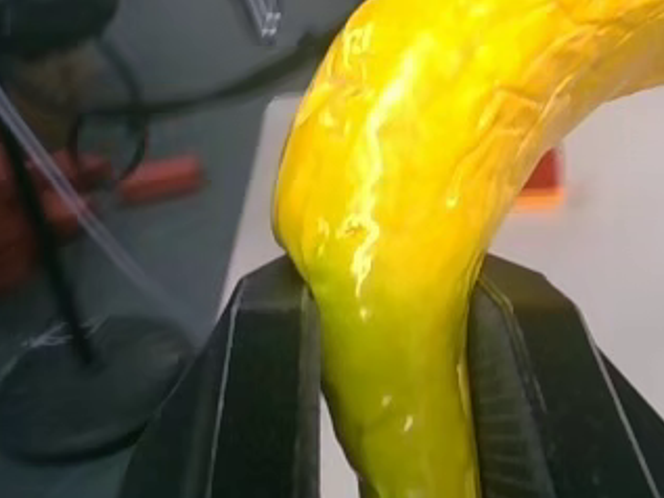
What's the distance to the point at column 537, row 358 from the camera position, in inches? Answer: approximately 2.8 inches
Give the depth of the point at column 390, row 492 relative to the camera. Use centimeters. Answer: approximately 7.8 centimeters
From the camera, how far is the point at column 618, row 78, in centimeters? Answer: approximately 9.0 centimeters
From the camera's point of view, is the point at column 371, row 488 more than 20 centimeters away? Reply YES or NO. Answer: NO
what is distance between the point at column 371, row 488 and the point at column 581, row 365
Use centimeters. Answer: approximately 2.3 centimeters
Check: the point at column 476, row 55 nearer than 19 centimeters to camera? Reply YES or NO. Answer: YES
